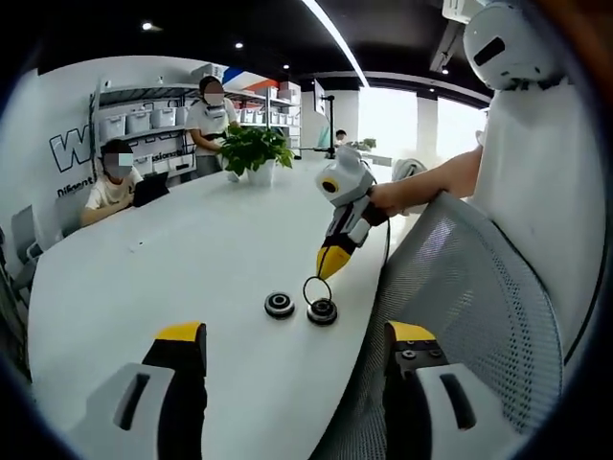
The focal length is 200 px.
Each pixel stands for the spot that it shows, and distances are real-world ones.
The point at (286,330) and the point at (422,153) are 5788 mm apart.
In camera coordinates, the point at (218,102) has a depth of 1353 mm.
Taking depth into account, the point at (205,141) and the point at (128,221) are 1128 mm apart.
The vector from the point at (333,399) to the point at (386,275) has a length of 264 mm.
